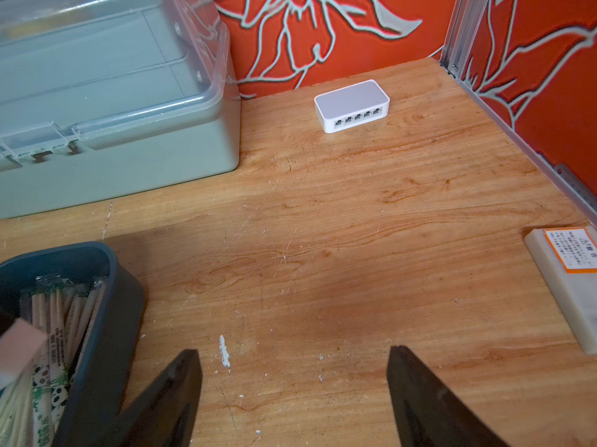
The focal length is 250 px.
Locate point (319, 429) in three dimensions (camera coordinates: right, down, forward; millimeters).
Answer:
(17, 151, 200)

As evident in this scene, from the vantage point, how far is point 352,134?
38.0 cm

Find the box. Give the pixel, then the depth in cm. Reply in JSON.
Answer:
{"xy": [113, 329], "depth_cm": 22.2}

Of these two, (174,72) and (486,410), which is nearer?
(486,410)

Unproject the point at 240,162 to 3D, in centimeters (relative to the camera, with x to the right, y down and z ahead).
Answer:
(-8.9, -8.8, 38.4)

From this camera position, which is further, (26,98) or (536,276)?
(26,98)

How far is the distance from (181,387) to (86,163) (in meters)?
0.35

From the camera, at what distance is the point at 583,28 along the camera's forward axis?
28.3 centimetres

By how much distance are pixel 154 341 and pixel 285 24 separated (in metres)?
0.48

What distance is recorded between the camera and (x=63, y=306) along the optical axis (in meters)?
0.28

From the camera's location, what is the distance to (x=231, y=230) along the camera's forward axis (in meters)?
0.32

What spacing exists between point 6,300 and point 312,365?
330mm

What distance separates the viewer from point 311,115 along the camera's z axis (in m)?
0.42

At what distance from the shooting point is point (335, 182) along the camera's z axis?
333mm

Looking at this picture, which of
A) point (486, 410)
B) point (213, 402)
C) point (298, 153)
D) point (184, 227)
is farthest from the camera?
point (298, 153)

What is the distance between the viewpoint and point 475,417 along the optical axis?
0.07m

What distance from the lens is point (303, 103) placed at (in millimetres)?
444

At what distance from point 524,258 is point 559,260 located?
2.4 centimetres
